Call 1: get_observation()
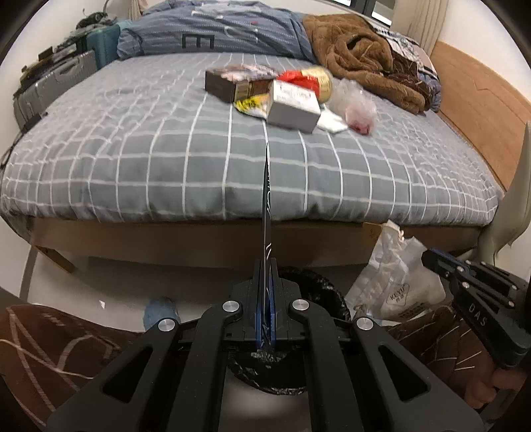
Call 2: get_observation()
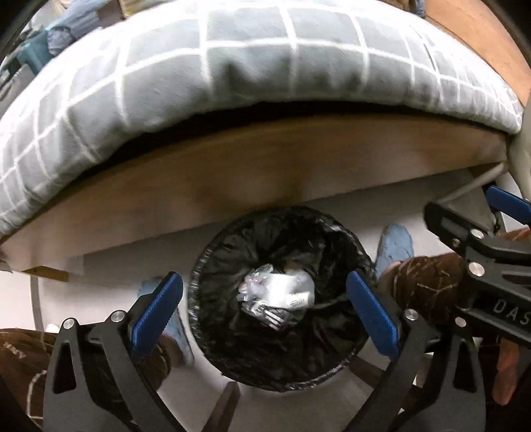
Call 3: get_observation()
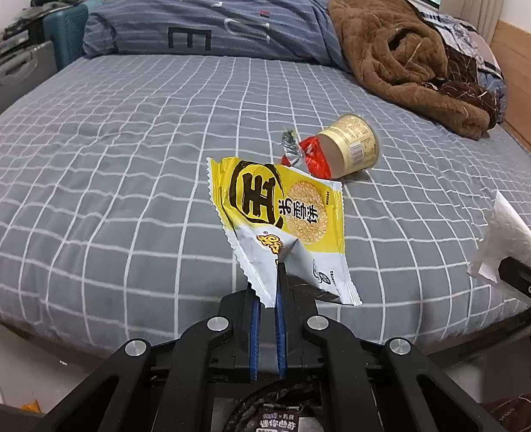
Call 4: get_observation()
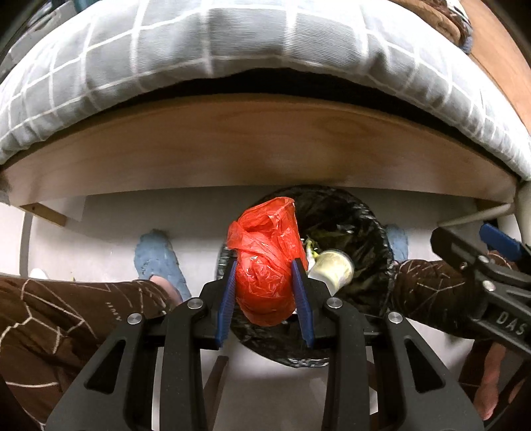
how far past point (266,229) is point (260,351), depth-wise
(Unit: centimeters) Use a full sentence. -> Relative to point (266,229), point (260,351) is further back by 11.8 cm.
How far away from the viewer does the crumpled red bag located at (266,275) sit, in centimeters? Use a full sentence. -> From where the picture was taken, the crumpled red bag located at (266,275) is about 10.6 cm away.
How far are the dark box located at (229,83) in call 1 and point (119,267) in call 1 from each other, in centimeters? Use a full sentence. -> A straight line from the dark box located at (229,83) in call 1 to point (119,267) in call 1 would be 71.4 cm long.
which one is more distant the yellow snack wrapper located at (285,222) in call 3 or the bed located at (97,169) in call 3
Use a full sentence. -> As for the yellow snack wrapper located at (285,222) in call 3 and the bed located at (97,169) in call 3, the farther away is the bed.
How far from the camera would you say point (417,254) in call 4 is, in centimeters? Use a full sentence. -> The distance from the camera to point (417,254) in call 4 is 56.1 cm.
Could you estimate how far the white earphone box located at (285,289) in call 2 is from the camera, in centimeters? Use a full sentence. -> The picture puts the white earphone box located at (285,289) in call 2 at a depth of 40.1 cm.
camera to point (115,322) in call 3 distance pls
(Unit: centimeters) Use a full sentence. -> In camera coordinates, point (115,322) in call 3 has a depth of 20.3 cm.
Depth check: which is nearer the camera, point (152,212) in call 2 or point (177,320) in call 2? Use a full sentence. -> Of point (152,212) in call 2 and point (177,320) in call 2, the one in front from the camera's view is point (152,212) in call 2.
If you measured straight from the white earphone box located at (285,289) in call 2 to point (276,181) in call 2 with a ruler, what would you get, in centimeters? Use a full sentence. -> The distance from the white earphone box located at (285,289) in call 2 to point (276,181) in call 2 is 25.1 cm.
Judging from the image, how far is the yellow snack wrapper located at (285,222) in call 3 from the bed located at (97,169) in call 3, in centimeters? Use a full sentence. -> The distance separating the yellow snack wrapper located at (285,222) in call 3 and the bed located at (97,169) in call 3 is roughly 28.6 cm.
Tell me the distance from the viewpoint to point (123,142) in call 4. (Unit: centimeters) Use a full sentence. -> The camera is separated from point (123,142) in call 4 by 17.3 cm.
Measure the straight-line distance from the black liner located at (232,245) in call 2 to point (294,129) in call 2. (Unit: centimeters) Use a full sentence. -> Measured in 3D, the distance from the black liner located at (232,245) in call 2 to point (294,129) in call 2 is 20.9 cm.
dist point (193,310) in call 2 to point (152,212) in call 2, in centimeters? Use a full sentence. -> Going straight from point (193,310) in call 2 to point (152,212) in call 2 covers 14.9 cm.
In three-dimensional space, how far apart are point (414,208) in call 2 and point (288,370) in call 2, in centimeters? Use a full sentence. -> Measured point to point, point (414,208) in call 2 and point (288,370) in call 2 are 64.1 cm apart.
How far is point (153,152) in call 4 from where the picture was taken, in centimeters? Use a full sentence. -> Judging by eye, point (153,152) in call 4 is 20.1 cm from the camera.
